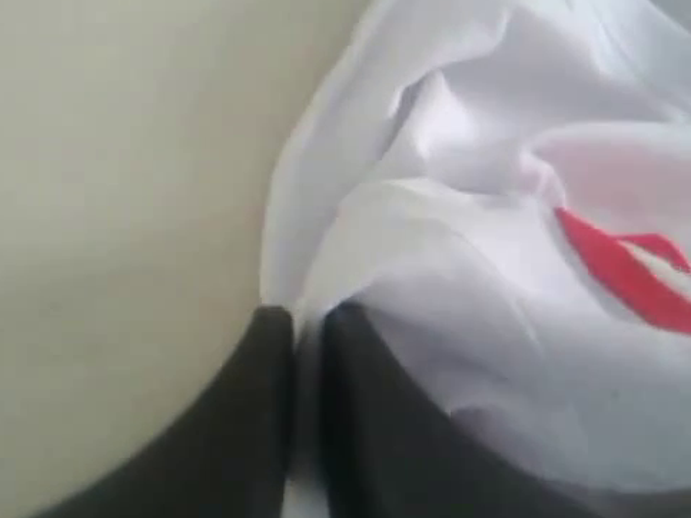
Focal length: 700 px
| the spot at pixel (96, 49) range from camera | 0.191 metres |
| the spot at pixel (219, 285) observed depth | 0.200 metres |
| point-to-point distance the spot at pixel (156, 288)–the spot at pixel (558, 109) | 0.127 metres |
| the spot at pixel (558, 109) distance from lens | 0.208 metres |
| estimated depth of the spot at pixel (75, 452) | 0.187 metres |
